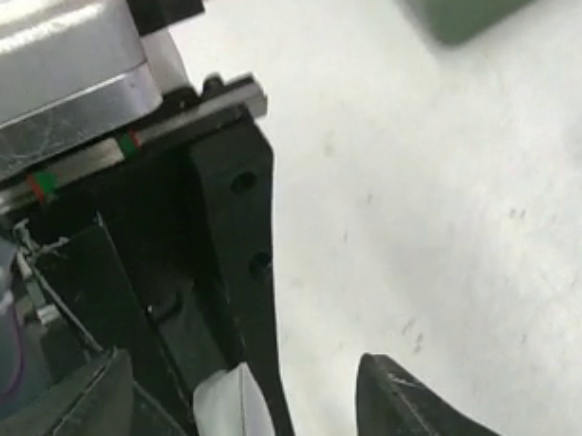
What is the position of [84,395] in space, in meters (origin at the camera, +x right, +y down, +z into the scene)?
(-0.031, 0.027, 0.110)

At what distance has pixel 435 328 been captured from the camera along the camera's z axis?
1.586 feet

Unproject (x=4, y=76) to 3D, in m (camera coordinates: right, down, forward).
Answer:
(-0.052, -0.026, 0.135)

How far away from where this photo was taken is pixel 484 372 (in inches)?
18.21

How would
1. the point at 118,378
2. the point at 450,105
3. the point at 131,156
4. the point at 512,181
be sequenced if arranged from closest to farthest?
the point at 118,378, the point at 131,156, the point at 512,181, the point at 450,105

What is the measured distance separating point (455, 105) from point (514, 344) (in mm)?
176

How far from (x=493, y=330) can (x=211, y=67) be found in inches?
12.59

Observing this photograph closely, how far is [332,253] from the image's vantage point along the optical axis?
0.530 meters

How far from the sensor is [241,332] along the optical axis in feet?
0.729

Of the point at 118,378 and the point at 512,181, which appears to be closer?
the point at 118,378

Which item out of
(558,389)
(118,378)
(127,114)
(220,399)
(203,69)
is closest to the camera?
(118,378)

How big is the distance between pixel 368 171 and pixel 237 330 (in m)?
0.336

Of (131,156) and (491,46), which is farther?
(491,46)

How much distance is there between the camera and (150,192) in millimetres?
198

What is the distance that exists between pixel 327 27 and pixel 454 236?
208 mm

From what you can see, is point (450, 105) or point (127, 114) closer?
point (127, 114)

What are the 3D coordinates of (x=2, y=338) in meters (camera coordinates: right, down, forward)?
(-0.239, 0.100, 0.604)

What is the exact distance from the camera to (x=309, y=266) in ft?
1.744

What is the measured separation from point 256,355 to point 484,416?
0.888ft

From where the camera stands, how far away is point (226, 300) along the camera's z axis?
217mm

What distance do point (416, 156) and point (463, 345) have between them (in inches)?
5.52

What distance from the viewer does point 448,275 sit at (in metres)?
0.494

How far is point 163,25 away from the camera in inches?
5.84
